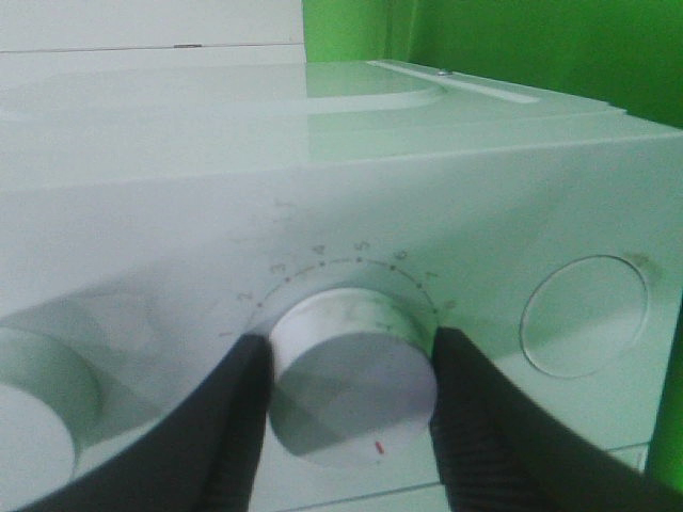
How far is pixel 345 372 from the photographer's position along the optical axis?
4.28 inches

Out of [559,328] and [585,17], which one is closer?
[559,328]

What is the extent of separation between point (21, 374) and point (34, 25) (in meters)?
0.773

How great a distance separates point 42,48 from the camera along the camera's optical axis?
2.396 feet

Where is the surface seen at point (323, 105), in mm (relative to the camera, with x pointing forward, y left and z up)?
(178, 6, 44)

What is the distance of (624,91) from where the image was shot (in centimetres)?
17.5

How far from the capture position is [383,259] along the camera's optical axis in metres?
0.117

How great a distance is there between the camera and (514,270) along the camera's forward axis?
0.123m

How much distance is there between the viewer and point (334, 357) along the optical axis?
4.21 inches

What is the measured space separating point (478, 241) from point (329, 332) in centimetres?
3.9

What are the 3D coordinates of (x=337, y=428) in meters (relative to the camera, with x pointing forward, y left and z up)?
(0.113, 0.001, -0.041)

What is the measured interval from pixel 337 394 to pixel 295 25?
0.779 m

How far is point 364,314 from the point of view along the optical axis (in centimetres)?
11.1

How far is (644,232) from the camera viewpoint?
0.407ft

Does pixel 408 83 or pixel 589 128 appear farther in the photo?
pixel 408 83

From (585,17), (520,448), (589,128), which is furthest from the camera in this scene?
(585,17)

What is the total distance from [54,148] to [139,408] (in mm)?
63

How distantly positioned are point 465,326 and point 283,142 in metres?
0.062

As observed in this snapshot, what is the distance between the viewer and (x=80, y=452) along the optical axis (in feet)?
0.365

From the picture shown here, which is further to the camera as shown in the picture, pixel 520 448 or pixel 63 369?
pixel 63 369

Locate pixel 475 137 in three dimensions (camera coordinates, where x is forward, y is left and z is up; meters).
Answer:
(0.127, -0.032, 0.024)

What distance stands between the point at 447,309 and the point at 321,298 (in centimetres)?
3.0

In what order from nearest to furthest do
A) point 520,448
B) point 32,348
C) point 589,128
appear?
1. point 520,448
2. point 32,348
3. point 589,128
